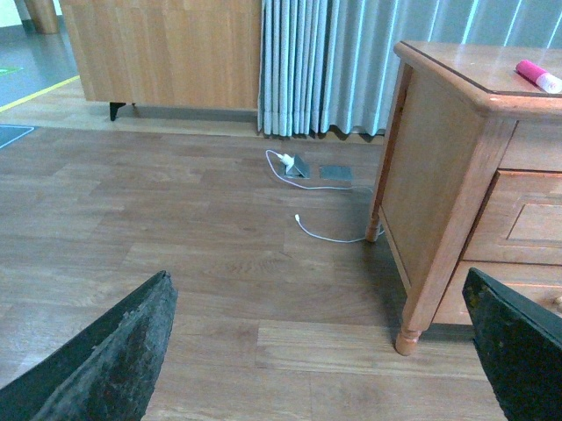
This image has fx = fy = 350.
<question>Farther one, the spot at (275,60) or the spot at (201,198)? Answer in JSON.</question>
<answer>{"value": "spot at (275,60)"}</answer>
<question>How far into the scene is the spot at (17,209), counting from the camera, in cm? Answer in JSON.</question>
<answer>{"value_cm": 108.1}</answer>
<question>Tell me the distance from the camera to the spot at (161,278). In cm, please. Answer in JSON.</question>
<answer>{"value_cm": 9.2}</answer>
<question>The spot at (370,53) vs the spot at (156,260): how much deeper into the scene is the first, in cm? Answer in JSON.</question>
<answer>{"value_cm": 56.7}</answer>
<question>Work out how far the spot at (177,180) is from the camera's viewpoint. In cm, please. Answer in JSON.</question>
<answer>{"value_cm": 126.7}</answer>
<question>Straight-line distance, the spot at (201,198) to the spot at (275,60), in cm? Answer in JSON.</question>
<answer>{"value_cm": 68.6}</answer>
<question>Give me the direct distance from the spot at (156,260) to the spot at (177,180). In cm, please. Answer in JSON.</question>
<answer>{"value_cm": 43.0}</answer>
